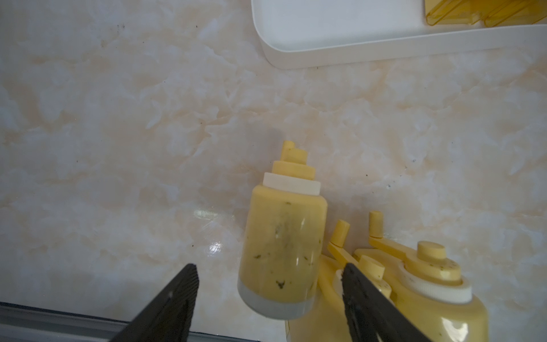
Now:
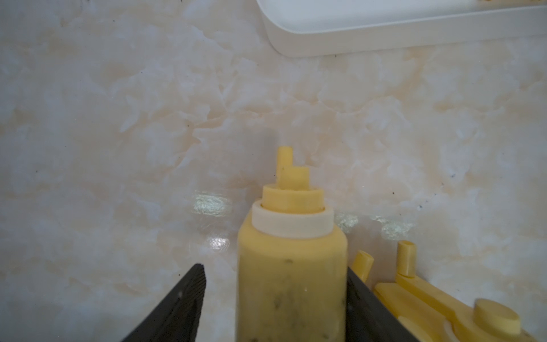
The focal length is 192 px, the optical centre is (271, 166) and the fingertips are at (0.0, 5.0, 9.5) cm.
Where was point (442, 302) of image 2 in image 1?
[398, 249]
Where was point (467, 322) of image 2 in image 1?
[412, 257]
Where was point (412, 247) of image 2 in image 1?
[379, 214]
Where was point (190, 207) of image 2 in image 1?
[202, 189]
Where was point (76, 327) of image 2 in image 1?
[105, 292]
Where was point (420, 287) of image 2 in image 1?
[385, 243]
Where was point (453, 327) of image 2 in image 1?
[404, 265]
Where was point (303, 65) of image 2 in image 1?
[292, 75]
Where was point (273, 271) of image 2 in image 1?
[276, 209]
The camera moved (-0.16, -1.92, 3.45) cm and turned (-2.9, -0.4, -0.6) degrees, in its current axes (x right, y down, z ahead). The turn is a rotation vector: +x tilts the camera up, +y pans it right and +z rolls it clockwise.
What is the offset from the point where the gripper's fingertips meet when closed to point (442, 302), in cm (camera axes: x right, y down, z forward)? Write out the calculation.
In image 1: (398, 249)
Lens distortion: small
Corrected for the turn = (398, 249) rotated by (2.9, 0.4, 0.6) degrees = (397, 239)
Parallax in y = 239 - 302 = -63 px
Pixels from centre = 239 - 166 = 73 px
Depth = (focal length · move down - pixels from centre · move ahead) / parallax = (192 · (-1.92) - 73 · 3.45) / (-63) = (-368.64 - 251.85) / (-63) = -620.49 / (-63) = 9.8 cm
Right of the camera ≈ 8.8 cm
Down from the camera ≈ 6.6 cm
From the fingertips = (right, down, depth) - fingertips = (8.8, 6.6, 9.8) - (0.0, 5.0, 9.5) = (8.8, 1.6, 0.3) cm
Is that point where the fingertips would close? no
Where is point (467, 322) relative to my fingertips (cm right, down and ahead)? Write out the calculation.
In image 1: (412, 257)
Lens distortion: small
Corrected for the turn = (412, 257) rotated by (2.9, 0.4, 0.6) degrees = (410, 247)
Parallax in y = 247 - 322 = -75 px
Pixels from centre = 247 - 166 = 81 px
Depth = (focal length · move down - pixels from centre · move ahead) / parallax = (192 · (-1.92) - 81 · 3.45) / (-75) = (-368.64 - 279.45) / (-75) = -648.09 / (-75) = 8.6 cm
Right of the camera ≈ 8.9 cm
Down from the camera ≈ 6.6 cm
From the fingertips = (right, down, depth) - fingertips = (8.9, 6.6, 8.6) - (0.0, 5.0, 9.5) = (8.9, 1.6, -0.9) cm
Is that point where the fingertips would close? no
